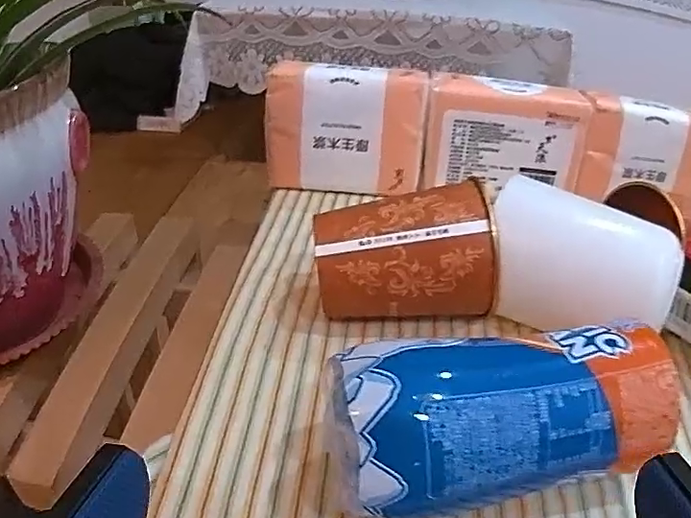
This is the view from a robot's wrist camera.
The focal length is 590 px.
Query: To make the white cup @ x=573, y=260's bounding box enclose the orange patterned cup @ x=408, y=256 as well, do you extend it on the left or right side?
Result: left
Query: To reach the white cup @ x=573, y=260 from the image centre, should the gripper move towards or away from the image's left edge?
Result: away from
